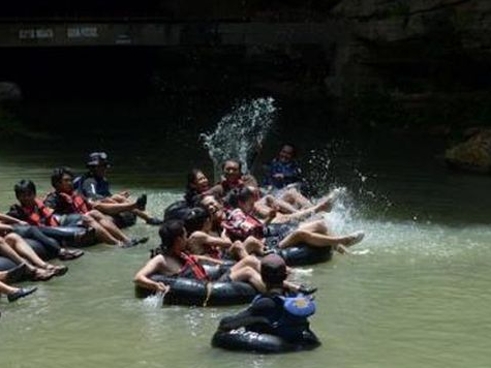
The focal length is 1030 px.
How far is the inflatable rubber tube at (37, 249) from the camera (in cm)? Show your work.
Endpoints: (29, 238), (48, 259)
Real size ≈ 33.9 cm
Size in pixels = √((48 − 29)² + (259 − 238)²) = 28 px
Distance from the camera = focal length × real size / size in pixels = 1030 × 33.9 / 28 = 1247.0 cm
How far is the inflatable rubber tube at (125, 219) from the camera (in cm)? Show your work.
Endpoints: (114, 222), (137, 216)
Real size ≈ 34.0 cm
Size in pixels = √((137 − 114)² + (222 − 216)²) = 24 px
Distance from the camera = focal length × real size / size in pixels = 1030 × 34.0 / 24 = 1459.2 cm
